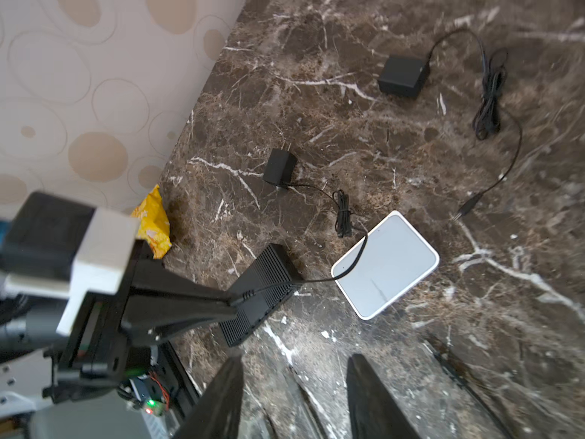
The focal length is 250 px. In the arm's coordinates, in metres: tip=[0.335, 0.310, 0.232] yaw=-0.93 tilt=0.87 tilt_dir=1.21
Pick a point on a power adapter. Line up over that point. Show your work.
Power adapter: pixel (404, 74)
Where the gripper would land: (401, 315)
Offset right in the picture ≈ 0.032 m
Offset up in the picture ≈ 0.258 m
Picture right, in the arm's axes = (cos(yaw), sin(yaw)) = (cos(-0.93), sin(-0.93)) = (0.598, -0.802)
Picture up, in the arm's axes = (-sin(yaw), cos(yaw)) = (0.802, 0.598)
Move = offset right * picture right + offset up * picture up = 0.032 * (0.598, -0.802) + 0.258 * (0.802, 0.598) = (0.226, 0.129) m
New position = tip + move = (0.335, 0.310) + (0.226, 0.129) = (0.561, 0.439) m
Length of the move = sqrt(0.226^2 + 0.129^2) = 0.260 m
Lined up already (within 0.02 m)? 0.260 >= 0.02, so no
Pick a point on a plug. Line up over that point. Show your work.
Plug: pixel (281, 161)
Where the gripper would land: (401, 315)
Offset right in the picture ≈ -0.146 m
Offset up in the picture ≈ 0.200 m
Picture right, in the arm's axes = (cos(yaw), sin(yaw)) = (cos(-0.93), sin(-0.93)) = (0.598, -0.802)
Picture up, in the arm's axes = (-sin(yaw), cos(yaw)) = (0.802, 0.598)
Move = offset right * picture right + offset up * picture up = -0.146 * (0.598, -0.802) + 0.200 * (0.802, 0.598) = (0.073, 0.237) m
New position = tip + move = (0.335, 0.310) + (0.073, 0.237) = (0.408, 0.547) m
Length of the move = sqrt(0.073^2 + 0.237^2) = 0.248 m
Lined up already (within 0.02 m)? 0.248 >= 0.02, so no
